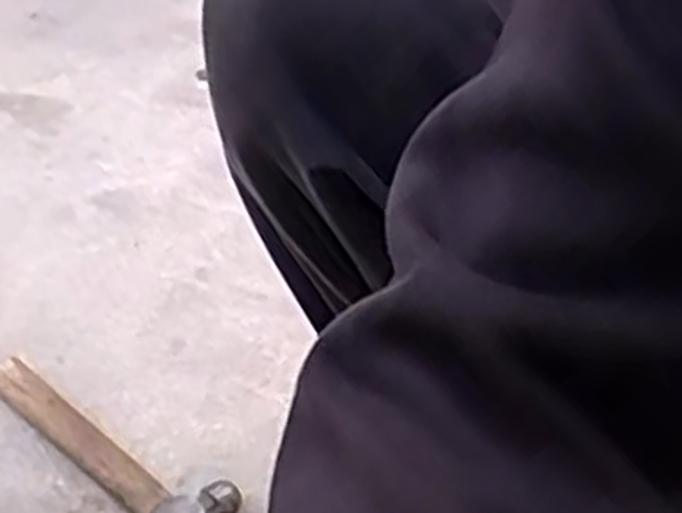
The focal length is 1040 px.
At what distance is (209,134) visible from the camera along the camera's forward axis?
1.067 meters

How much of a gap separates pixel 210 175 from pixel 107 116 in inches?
6.12

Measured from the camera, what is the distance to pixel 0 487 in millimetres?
746

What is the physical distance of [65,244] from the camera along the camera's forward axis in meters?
0.955

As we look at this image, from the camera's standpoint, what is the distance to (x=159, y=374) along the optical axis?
2.741ft

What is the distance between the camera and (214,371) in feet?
2.751

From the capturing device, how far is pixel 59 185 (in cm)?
101.3

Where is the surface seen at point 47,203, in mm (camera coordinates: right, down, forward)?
(-282, -52, 991)

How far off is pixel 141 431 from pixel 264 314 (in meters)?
0.164

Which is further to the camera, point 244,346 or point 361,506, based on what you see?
point 244,346

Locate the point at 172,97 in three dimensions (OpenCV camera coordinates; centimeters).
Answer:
(-18.1, -17.0, 112.0)

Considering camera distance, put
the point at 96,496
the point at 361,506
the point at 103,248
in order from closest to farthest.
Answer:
1. the point at 361,506
2. the point at 96,496
3. the point at 103,248

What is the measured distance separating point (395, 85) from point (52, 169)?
72.3 cm

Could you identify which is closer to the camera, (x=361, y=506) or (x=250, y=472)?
(x=361, y=506)

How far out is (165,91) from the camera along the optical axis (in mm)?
1131

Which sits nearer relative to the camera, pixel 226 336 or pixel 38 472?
pixel 38 472

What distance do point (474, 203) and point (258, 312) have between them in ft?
2.162

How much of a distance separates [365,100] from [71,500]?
0.480 metres

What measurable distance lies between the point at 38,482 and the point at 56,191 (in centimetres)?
35.0

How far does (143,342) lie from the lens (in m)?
0.867

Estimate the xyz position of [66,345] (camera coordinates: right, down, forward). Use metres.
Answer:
(-0.230, 0.074, 0.857)

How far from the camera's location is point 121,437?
779 millimetres

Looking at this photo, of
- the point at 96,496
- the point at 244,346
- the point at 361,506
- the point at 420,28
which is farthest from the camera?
the point at 244,346
